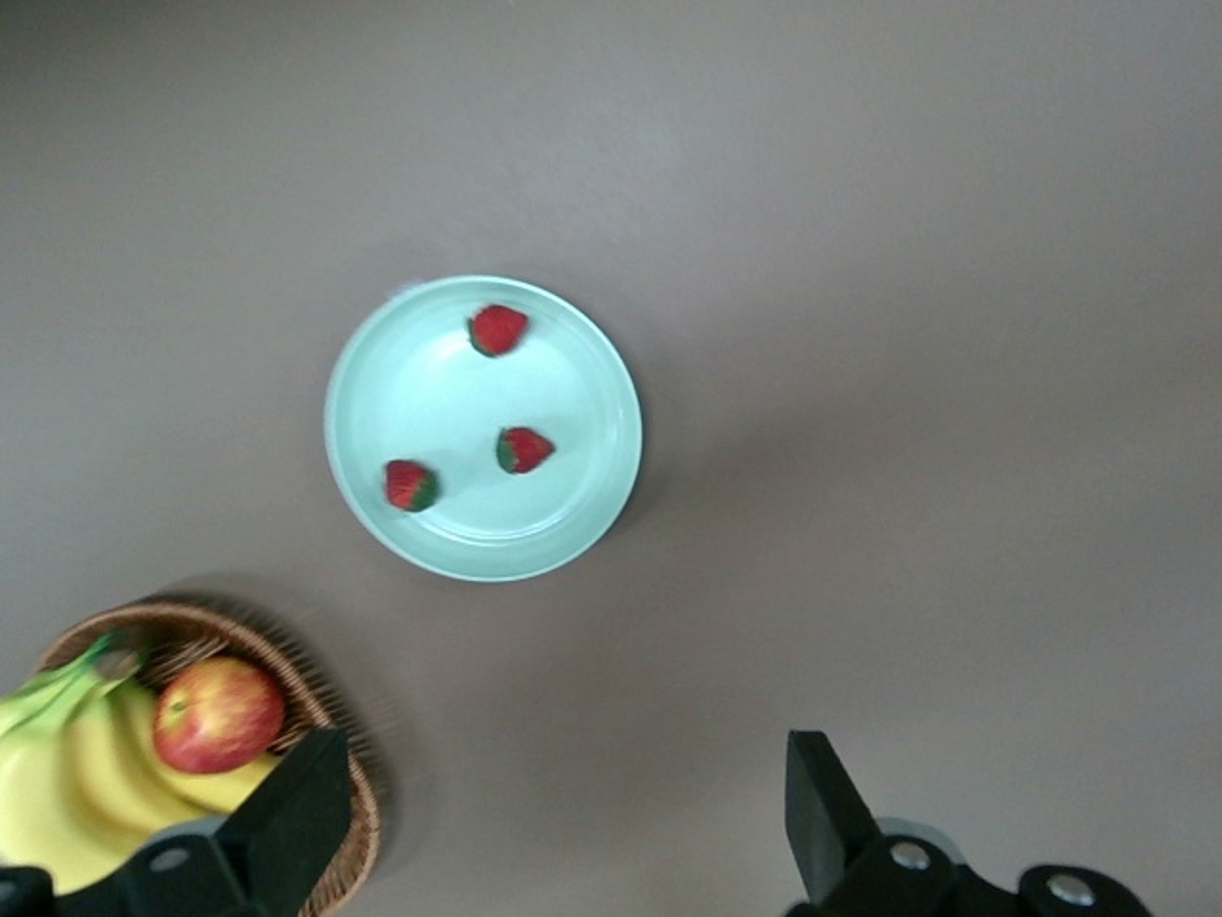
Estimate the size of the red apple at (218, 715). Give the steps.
Physical size: about 7.2 cm
Endpoints: (218, 658), (218, 772)
Size in pixels = 772 - 658 = 114 px
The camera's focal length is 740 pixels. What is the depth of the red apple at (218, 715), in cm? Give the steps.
Depth = focal length * physical size / size in pixels = 740 * 7.2 / 114 = 46.7 cm
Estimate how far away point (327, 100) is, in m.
0.445
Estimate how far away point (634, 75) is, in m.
0.442
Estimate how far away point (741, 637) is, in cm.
53.2
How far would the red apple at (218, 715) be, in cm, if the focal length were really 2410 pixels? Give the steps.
Depth = focal length * physical size / size in pixels = 2410 * 7.2 / 114 = 152.2 cm
